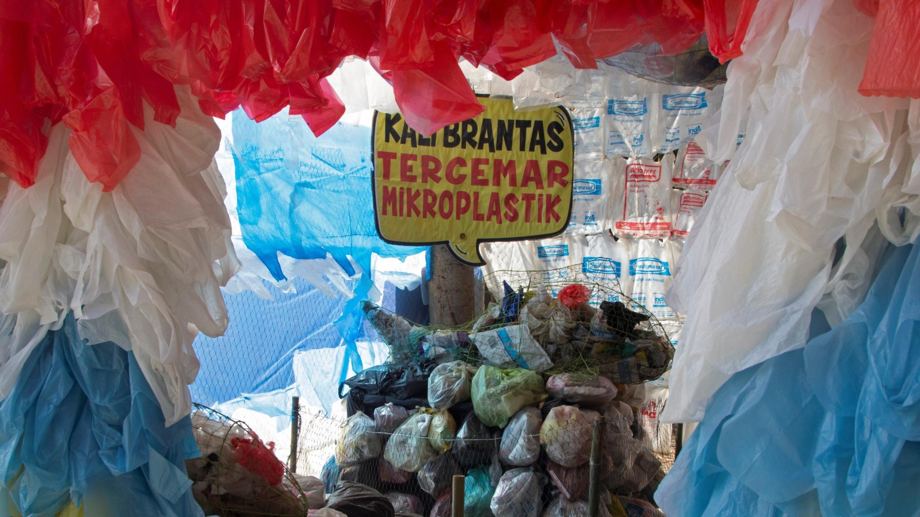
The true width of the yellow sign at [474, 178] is 2.7 feet.
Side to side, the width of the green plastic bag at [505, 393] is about 1.1 feet.
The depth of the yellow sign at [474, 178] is 14.8 feet.
